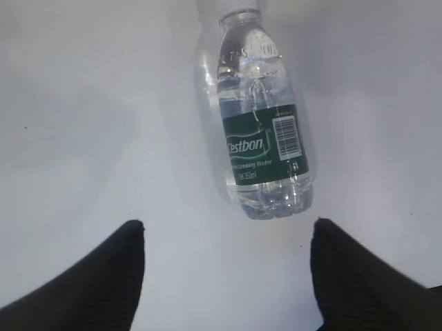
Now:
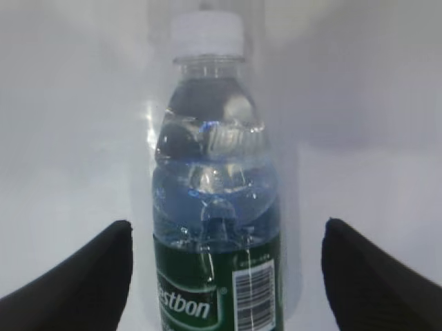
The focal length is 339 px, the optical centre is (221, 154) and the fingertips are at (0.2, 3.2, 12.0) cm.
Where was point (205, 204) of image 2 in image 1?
[250, 86]
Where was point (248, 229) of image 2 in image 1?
[276, 97]
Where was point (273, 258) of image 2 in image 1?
[294, 115]
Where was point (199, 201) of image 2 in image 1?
[247, 83]
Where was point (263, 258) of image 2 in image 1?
[287, 113]
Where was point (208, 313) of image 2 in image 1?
[262, 144]
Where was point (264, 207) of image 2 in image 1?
[283, 87]
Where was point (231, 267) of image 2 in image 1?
[271, 116]
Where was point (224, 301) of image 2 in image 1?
[270, 136]
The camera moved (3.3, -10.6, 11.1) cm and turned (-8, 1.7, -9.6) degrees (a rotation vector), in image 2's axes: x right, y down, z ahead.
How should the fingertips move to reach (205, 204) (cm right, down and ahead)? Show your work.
In image 1: (250, 86)
Lens distortion: small
With the camera's turn undone = (250, 86) rotated by (8, -1.7, 9.6) degrees = (256, 41)
Disparity in y = 41 - 204 = -163 px
Pixels from centre = 41 - 154 = -113 px
Depth = (focal length × move down - pixels from centre × move ahead) / disparity = (339 × (-10.6) - (-113) × 11.1) / (-163) = (-3593.4 - (-1254.3)) / (-163) = -2339.1 / (-163) = 14.4 cm
Right of the camera = (x - centre x) × depth / focal length = (205 - 221) × 14.4 / 339 = -0.7 cm
Down from the camera = (y - centre y) × depth / focal length = (204 - 154) × 14.4 / 339 = 2.1 cm
From the fingertips = (right, down, depth) - fingertips = (-0.7, 2.1, 14.4) - (0.2, 3.2, 12.0) = (-0.9, -1.1, 2.4) cm
Between the fingers? no
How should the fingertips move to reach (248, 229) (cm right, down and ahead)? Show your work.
In image 1: (276, 97)
Lens distortion: small
With the camera's turn undone = (276, 97) rotated by (8, -1.7, 9.6) degrees = (280, 57)
Disparity in y = 57 - 229 = -172 px
Pixels from centre = 57 - 154 = -97 px
Depth = (focal length × move down - pixels from centre × move ahead) / disparity = (339 × (-10.6) - (-97) × 11.1) / (-172) = (-3593.4 - (-1076.7)) / (-172) = -2516.7 / (-172) = 14.6 cm
Right of the camera = (x - centre x) × depth / focal length = (248 - 221) × 14.6 / 339 = 1.2 cm
Down from the camera = (y - centre y) × depth / focal length = (229 - 154) × 14.6 / 339 = 3.2 cm
From the fingertips = (right, down, depth) - fingertips = (1.2, 3.2, 14.6) - (0.2, 3.2, 12.0) = (1.0, 0.0, 2.6) cm
Between the fingers? no
